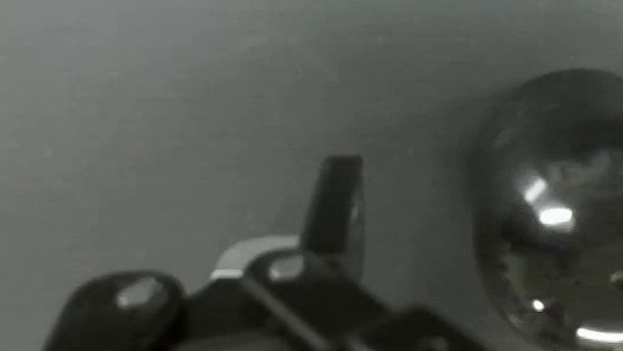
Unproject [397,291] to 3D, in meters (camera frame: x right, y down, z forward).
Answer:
(0.022, 0.029, 0.216)

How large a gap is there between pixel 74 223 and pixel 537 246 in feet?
0.386

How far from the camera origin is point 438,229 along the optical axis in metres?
0.208

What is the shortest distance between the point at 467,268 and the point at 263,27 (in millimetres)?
77

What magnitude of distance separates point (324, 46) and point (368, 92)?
0.015 m

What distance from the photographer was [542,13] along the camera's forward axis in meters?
0.185

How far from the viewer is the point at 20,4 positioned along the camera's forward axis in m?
0.202

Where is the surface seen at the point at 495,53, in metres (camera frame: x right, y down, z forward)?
(0.042, -0.028, 0.190)

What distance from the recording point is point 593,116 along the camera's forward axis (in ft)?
0.581

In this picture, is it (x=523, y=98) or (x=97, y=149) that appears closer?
(x=523, y=98)

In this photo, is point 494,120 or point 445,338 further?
point 494,120

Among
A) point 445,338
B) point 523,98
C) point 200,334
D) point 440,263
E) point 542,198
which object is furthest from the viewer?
point 440,263

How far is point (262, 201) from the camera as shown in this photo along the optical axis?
0.212 metres

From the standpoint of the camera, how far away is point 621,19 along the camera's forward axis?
0.183m

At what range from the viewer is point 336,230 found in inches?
5.08

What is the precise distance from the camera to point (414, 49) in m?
0.192

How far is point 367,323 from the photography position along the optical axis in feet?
0.325

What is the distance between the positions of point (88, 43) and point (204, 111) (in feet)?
0.100

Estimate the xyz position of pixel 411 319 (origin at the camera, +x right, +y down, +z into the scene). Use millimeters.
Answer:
(12, 16, 98)

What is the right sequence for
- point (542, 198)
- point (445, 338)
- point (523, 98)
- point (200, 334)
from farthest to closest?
point (523, 98) > point (542, 198) > point (200, 334) > point (445, 338)

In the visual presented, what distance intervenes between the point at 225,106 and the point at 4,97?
5.2 centimetres

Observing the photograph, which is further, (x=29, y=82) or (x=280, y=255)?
(x=29, y=82)
